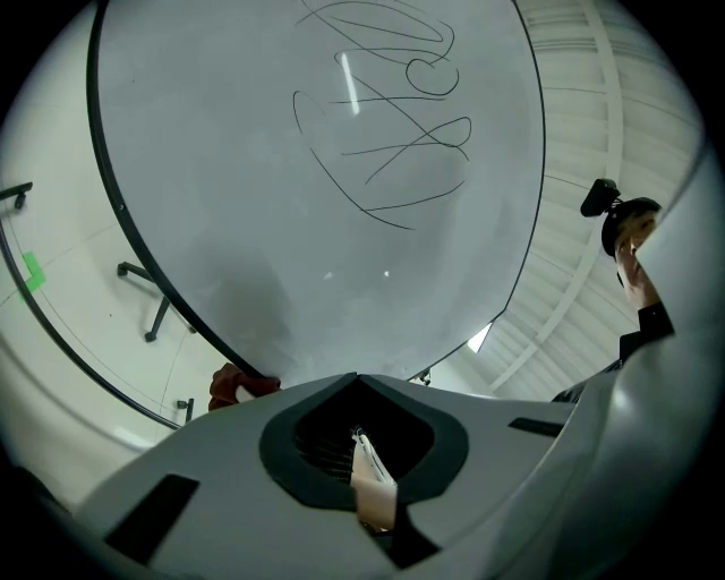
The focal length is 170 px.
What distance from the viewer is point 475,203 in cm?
25.3

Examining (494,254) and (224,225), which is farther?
(494,254)

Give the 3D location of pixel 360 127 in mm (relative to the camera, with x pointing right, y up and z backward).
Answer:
(2, 163, -140)

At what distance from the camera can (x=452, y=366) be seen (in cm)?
248.2

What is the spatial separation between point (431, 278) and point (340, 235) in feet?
0.648

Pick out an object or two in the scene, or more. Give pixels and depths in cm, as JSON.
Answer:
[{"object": "cloth", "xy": [236, 385], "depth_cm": 22.6}]

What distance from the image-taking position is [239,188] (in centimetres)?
13.4

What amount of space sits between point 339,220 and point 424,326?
1.090ft

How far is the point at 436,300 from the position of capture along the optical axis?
359mm

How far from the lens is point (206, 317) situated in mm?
188

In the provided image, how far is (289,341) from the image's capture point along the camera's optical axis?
0.869ft

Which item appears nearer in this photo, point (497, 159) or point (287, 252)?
point (287, 252)

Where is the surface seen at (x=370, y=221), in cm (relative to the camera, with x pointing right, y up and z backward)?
(1.5, 7.8, -20.5)

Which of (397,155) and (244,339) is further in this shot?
(244,339)

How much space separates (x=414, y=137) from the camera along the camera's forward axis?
0.163 meters

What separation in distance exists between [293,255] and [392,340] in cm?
29.0

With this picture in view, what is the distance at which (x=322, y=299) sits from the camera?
0.796 feet

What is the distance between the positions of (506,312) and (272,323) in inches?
96.64
